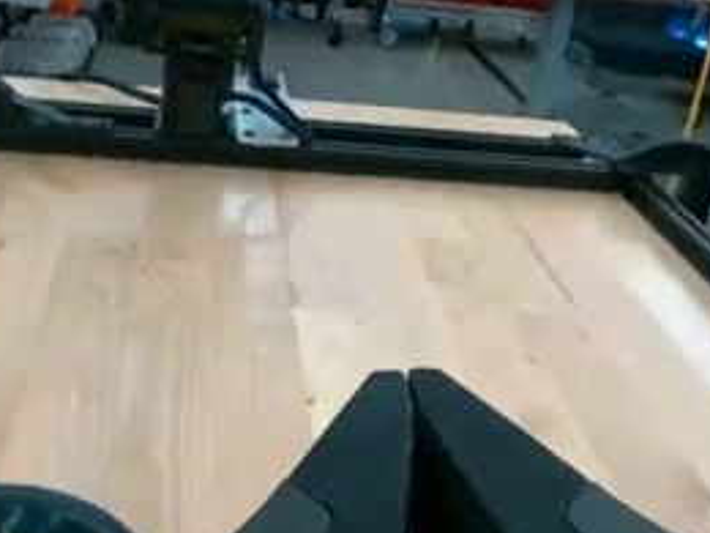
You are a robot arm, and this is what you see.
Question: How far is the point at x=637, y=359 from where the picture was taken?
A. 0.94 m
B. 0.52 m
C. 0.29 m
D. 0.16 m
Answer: B. 0.52 m

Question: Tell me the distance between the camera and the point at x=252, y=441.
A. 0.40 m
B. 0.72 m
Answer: A. 0.40 m

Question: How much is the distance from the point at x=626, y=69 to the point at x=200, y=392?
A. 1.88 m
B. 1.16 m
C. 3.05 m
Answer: C. 3.05 m

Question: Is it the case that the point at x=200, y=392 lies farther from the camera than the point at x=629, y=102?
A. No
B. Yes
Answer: A. No

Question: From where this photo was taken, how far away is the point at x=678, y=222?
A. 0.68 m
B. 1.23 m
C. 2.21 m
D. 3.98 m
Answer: A. 0.68 m

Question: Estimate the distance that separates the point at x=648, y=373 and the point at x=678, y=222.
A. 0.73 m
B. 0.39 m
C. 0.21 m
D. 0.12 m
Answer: C. 0.21 m

